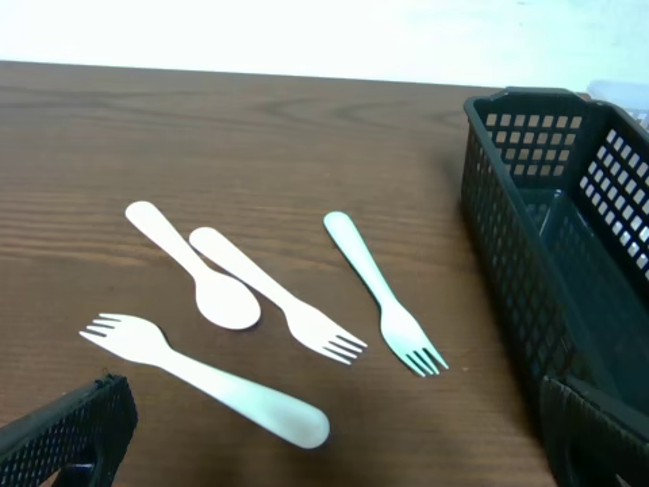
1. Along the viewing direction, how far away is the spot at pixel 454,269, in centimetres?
Close to 32.9 centimetres.
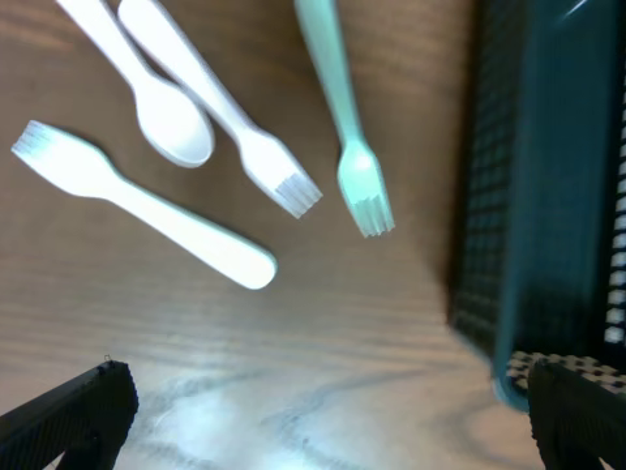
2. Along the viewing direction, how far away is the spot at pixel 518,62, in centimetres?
Close to 21.1 centimetres.
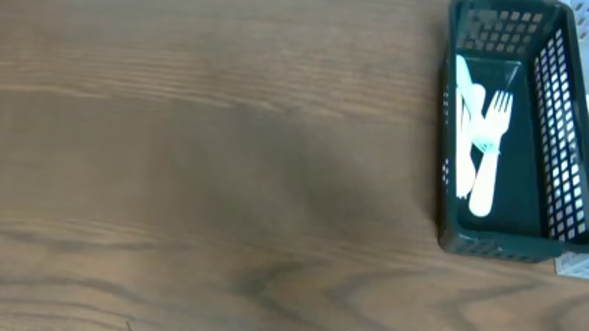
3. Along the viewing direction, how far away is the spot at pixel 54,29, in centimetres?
Close to 62.6 centimetres.
